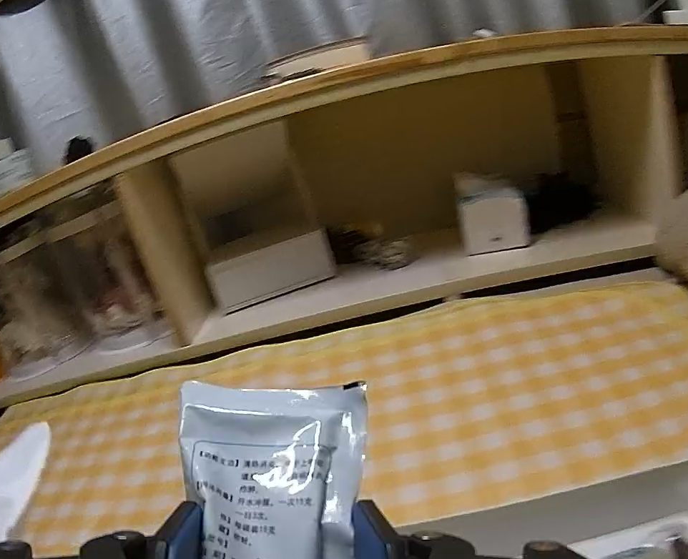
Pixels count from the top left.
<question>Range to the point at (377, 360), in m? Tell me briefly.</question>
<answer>Somewhere near 0.582 m.</answer>
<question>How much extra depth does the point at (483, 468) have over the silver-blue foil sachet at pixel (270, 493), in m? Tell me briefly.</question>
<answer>Around 0.278 m, I think.</answer>
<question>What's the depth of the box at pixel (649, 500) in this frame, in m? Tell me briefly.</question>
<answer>About 0.304 m from the camera.</answer>
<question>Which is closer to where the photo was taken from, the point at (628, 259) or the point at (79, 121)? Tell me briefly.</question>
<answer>It looks like the point at (628, 259) is nearer.</answer>
